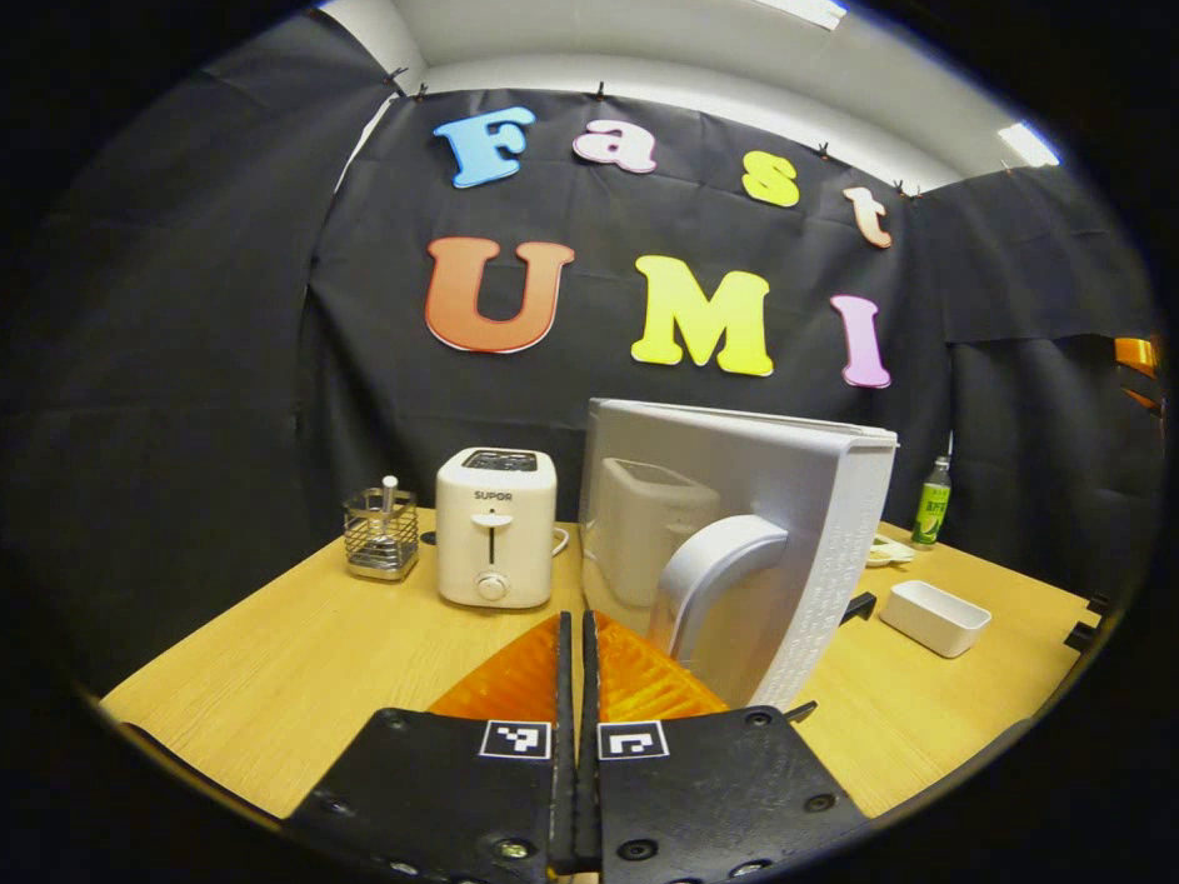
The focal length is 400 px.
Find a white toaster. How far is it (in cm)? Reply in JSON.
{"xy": [493, 480], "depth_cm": 36.1}
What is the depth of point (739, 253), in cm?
82.4
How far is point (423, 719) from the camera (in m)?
0.062
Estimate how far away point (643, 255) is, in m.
0.798
